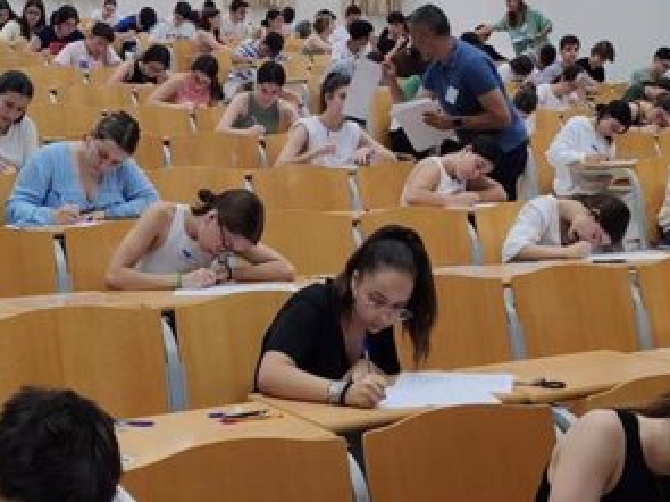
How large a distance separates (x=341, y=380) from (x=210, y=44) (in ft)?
30.7

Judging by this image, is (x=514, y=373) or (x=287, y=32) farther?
(x=287, y=32)

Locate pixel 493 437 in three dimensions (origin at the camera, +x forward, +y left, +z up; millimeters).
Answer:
(2771, -358, -419)

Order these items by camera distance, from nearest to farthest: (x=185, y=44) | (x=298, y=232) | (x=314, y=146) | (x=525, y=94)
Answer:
1. (x=298, y=232)
2. (x=314, y=146)
3. (x=525, y=94)
4. (x=185, y=44)

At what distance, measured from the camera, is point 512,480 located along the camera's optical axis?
279 centimetres

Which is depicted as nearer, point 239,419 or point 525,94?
point 239,419

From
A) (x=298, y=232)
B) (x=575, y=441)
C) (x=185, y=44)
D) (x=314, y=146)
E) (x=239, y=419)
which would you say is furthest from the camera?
(x=185, y=44)

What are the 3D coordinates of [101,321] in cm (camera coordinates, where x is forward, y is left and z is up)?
(340, 65, -20)

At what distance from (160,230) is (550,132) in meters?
5.56

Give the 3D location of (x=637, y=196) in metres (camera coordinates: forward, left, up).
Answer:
(7.40, -1.83, 0.33)

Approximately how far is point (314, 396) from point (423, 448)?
53 centimetres

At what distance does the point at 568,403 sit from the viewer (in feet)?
10.6

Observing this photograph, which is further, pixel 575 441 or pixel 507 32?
pixel 507 32

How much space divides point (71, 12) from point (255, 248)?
7955mm

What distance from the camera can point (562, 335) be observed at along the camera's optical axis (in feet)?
14.1

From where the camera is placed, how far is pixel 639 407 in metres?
2.56

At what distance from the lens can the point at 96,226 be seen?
4.57m

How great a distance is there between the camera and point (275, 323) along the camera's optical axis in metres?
3.37

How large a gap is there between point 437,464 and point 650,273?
7.39ft

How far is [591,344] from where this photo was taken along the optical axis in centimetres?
440

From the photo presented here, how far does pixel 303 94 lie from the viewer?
10.3 meters

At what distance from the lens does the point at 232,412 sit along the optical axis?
9.96 feet

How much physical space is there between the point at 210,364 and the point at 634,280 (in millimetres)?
1878
